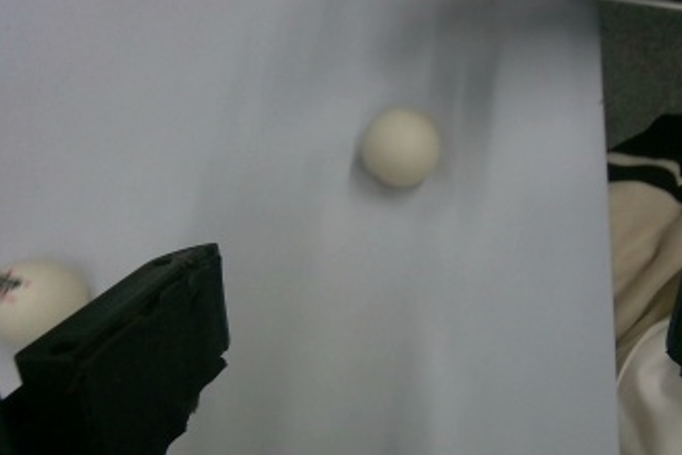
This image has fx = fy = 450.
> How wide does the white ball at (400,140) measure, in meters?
That'd be about 0.038 m.
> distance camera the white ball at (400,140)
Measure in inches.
Its depth is about 8.5 in.
